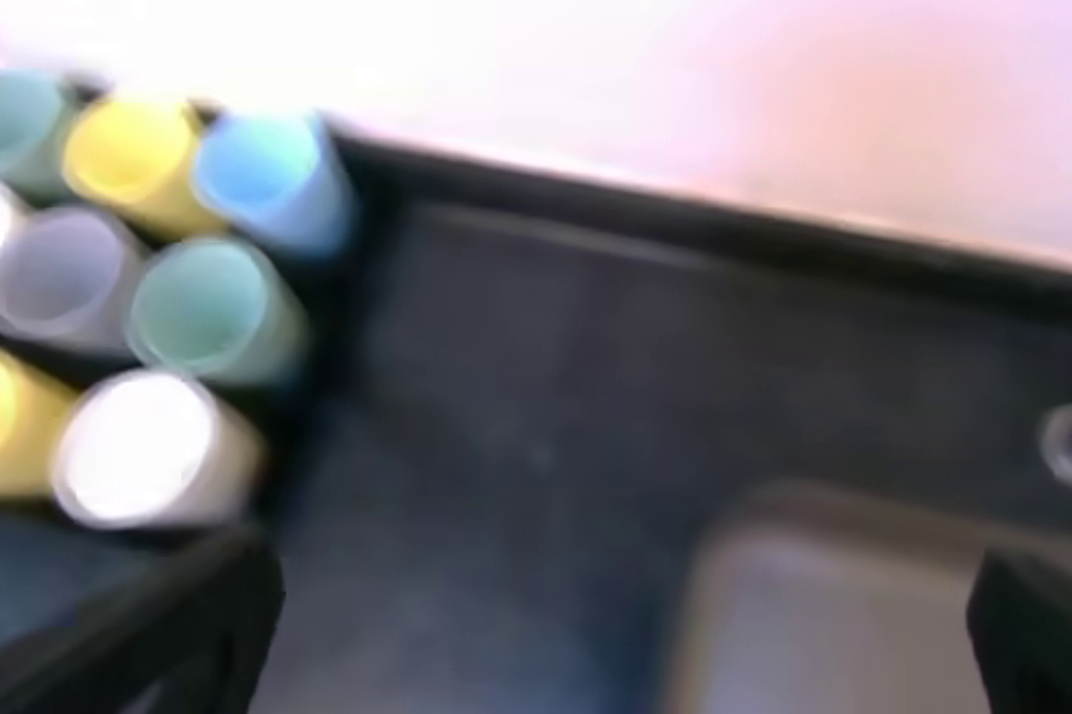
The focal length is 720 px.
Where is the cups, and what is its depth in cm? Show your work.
Position in the image: (145, 442)
Edges: (157, 370), (157, 529)
Size in the image = 529 - 370 = 159 px
Actual size ≈ 7.8 cm
Depth = focal length · actual size / size in the image = 720 · 7.8 / 159 = 35.3 cm
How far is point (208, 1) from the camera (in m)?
0.378
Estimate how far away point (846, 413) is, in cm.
43.3
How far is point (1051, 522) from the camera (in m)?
0.408
